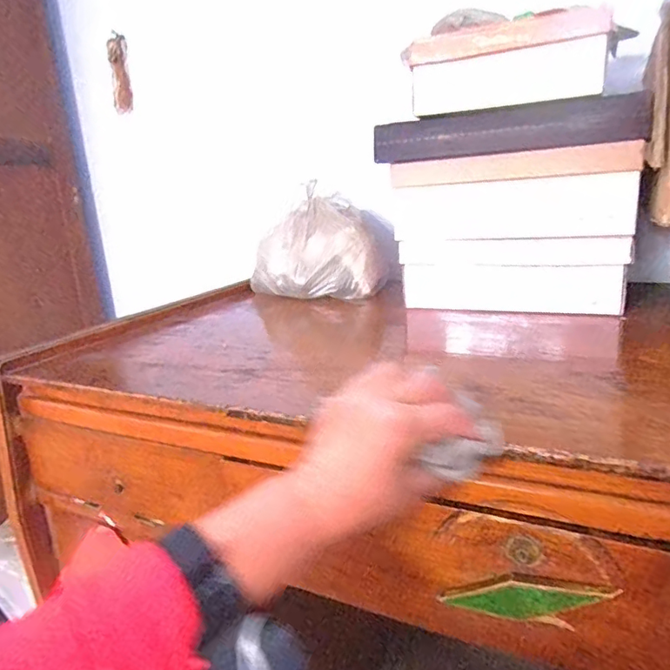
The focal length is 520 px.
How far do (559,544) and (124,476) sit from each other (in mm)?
442

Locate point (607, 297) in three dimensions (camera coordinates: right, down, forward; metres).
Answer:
(0.348, -0.048, 0.665)

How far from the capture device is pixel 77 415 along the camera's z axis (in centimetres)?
57.8

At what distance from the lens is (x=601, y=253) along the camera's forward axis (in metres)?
0.675

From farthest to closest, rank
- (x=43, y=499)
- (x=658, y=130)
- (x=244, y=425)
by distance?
(x=43, y=499), (x=658, y=130), (x=244, y=425)

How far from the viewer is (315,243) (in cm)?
88.4

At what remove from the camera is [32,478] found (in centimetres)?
64.2

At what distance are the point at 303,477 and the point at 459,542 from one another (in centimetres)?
14.4

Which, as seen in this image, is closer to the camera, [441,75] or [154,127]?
[441,75]

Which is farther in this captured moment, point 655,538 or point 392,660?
point 392,660

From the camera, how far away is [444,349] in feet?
2.602

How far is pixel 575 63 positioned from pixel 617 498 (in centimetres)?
53.6

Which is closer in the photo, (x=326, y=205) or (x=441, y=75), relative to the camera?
(x=441, y=75)

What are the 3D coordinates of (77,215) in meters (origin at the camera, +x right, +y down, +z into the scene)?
(-0.667, -0.310, 1.353)

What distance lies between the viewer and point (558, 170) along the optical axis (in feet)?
2.310

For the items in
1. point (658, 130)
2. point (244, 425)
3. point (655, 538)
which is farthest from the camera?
point (658, 130)

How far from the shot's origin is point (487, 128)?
71.5 centimetres

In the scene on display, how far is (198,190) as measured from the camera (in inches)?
60.88

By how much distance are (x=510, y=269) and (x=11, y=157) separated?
1185mm

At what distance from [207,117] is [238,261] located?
45.1 cm

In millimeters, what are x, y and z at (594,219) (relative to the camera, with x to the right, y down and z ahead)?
(347, -154, 698)

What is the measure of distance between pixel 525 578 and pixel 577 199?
0.524 metres

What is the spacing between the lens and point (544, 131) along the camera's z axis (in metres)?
0.691
